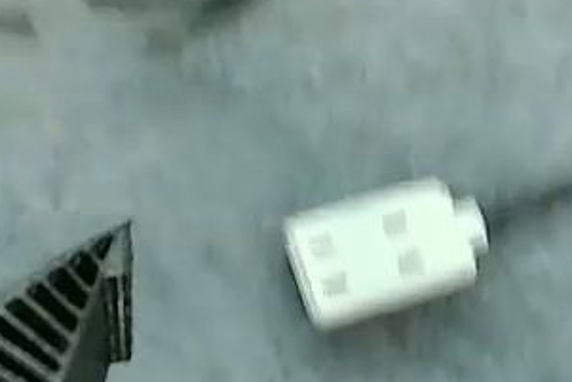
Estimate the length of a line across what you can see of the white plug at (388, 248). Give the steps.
Real span ≈ 5.7 cm
Endpoints: (295, 277), (482, 220)
Span in the image = √((482 − 295)² + (277 − 220)²) = 195 px
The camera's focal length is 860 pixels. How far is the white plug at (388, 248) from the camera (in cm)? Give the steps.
Distance from the camera = focal length × real span ÷ span in the image = 860 × 5.7 ÷ 195 = 25.1 cm
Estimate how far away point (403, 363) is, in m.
0.249
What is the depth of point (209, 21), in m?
0.313
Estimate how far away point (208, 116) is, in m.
0.296
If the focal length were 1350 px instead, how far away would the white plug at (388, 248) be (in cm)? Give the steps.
Distance from the camera = focal length × real span ÷ span in the image = 1350 × 5.7 ÷ 195 = 39.5 cm
